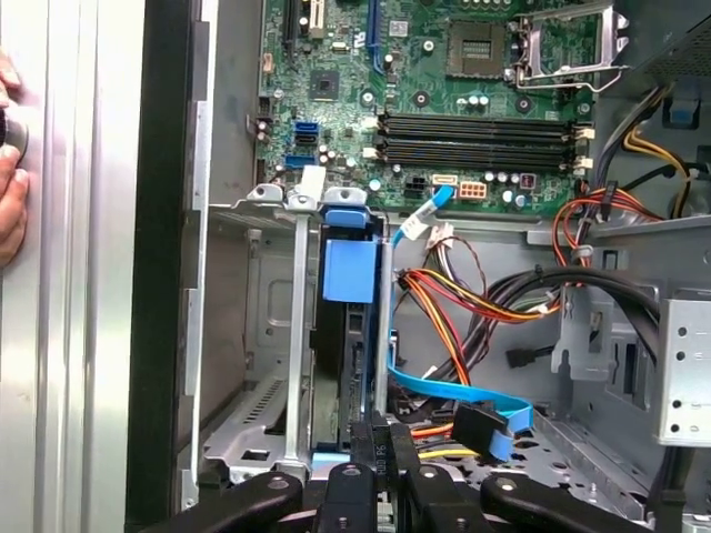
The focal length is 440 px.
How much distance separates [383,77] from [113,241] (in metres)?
0.25

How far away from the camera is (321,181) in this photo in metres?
0.27

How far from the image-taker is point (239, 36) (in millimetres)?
284

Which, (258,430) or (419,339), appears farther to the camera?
(419,339)

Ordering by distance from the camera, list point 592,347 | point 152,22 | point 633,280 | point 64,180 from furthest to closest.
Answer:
point 64,180
point 592,347
point 633,280
point 152,22

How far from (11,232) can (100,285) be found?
7.7cm

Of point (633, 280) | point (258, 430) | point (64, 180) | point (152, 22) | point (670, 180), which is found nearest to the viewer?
point (152, 22)

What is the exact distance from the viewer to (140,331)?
174mm

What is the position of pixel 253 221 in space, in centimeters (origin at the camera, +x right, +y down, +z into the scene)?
(-6.4, -3.2, 27.6)

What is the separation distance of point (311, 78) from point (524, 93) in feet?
0.52

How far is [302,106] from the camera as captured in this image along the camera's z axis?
0.33m

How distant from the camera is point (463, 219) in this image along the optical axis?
0.33 meters

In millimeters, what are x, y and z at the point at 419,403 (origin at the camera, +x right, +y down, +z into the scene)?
(41, 84, 282)

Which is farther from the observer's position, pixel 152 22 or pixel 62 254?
pixel 62 254

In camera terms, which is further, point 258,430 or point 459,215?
point 459,215

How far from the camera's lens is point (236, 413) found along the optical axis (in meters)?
0.25

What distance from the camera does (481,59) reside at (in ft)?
1.04

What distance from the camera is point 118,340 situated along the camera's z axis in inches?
13.98

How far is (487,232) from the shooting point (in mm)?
333

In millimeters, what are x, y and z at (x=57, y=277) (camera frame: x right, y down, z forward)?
(-243, 4, 354)

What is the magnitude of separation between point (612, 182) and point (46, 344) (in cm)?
44.6

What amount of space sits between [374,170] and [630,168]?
193 mm

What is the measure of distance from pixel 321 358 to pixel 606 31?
29.1cm
